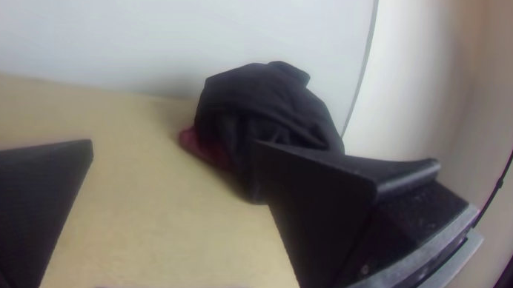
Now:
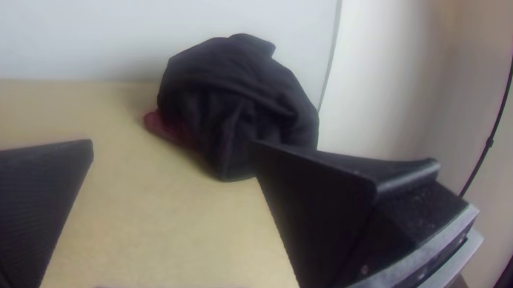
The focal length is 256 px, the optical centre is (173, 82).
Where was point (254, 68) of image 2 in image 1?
[291, 97]
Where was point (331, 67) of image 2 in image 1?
[357, 100]
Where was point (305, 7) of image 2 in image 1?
[339, 39]
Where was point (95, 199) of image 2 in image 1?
[127, 209]
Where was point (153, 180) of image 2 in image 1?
[186, 196]
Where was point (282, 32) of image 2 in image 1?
[315, 62]
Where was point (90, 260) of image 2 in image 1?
[119, 269]
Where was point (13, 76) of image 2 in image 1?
[45, 77]
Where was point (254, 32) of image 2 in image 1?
[291, 61]
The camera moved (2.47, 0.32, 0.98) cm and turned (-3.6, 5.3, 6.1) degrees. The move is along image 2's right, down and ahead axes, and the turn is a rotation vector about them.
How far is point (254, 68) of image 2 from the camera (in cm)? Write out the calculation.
Same point in image 1: (291, 97)
Lens distortion: too large to triangulate
Depth ≈ 34.5 cm
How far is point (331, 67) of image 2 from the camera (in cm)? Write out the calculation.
Same point in image 1: (357, 100)
Lens distortion: too large to triangulate
Depth ≈ 71.3 cm
